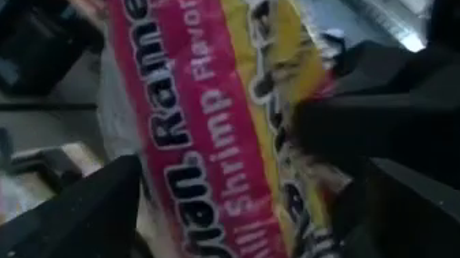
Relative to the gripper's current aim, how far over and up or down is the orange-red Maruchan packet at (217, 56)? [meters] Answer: 0.010 meters left and 0.030 meters up
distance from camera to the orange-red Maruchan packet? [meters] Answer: 0.102 meters
